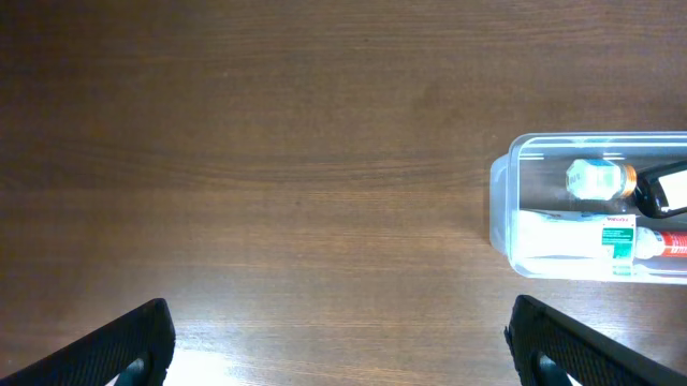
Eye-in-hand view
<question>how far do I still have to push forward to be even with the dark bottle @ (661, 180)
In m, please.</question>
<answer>Something like 0.263 m.</answer>
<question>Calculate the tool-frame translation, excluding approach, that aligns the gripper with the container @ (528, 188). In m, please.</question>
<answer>Move the gripper 0.218 m right and 0.103 m down.</answer>
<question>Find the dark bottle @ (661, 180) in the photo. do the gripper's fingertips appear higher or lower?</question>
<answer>In the photo, the gripper's fingertips appear lower than the dark bottle @ (661, 180).</answer>
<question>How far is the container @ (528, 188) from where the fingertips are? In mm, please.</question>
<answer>The gap is 387 mm.</answer>
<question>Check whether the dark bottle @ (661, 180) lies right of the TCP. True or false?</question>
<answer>True.</answer>
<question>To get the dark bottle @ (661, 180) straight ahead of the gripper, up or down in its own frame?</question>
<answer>Move down.</answer>
